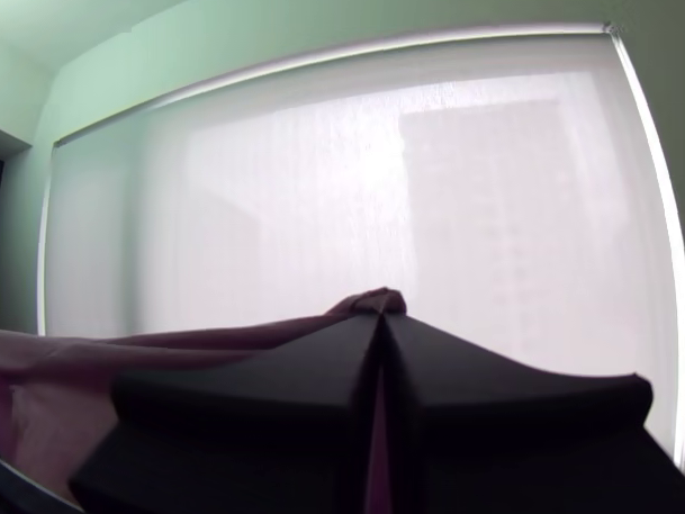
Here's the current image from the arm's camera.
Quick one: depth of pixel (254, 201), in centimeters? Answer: Approximately 87.6 centimeters.
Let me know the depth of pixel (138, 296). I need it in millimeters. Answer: It's roughly 941 millimeters from the lens.
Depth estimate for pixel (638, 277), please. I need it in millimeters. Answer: Pixel (638, 277) sits about 650 millimeters away.
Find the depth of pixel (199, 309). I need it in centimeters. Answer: It's roughly 88.8 centimeters from the lens.
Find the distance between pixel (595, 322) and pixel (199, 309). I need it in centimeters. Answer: Estimated: 89.0 centimeters.
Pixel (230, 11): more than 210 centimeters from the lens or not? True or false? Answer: false
